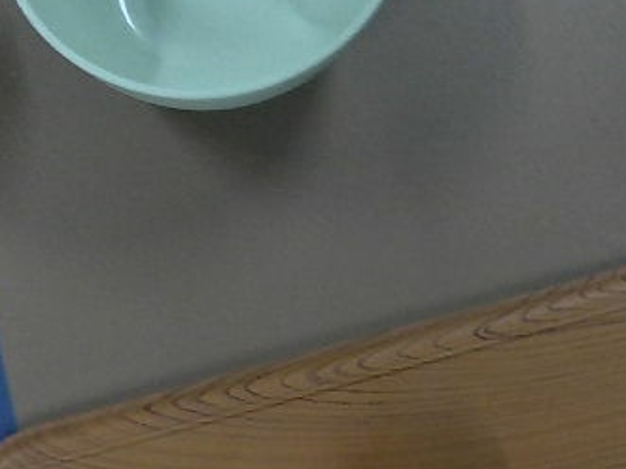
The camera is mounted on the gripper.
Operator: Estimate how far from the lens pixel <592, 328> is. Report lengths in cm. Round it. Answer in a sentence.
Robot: The z-distance from the camera to pixel <592, 328> is 31 centimeters.
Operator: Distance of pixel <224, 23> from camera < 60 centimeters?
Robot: Yes.
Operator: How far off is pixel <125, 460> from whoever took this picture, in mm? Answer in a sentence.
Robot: Pixel <125, 460> appears at a camera distance of 292 millimeters.
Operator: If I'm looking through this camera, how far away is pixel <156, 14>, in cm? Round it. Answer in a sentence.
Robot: Looking through the camera, pixel <156, 14> is about 34 centimeters away.
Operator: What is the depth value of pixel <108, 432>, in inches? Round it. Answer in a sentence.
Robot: In this image, the depth of pixel <108, 432> is roughly 12 inches.
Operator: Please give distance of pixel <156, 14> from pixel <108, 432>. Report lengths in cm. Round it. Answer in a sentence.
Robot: Measured in 3D, the distance from pixel <156, 14> to pixel <108, 432> is 16 centimeters.
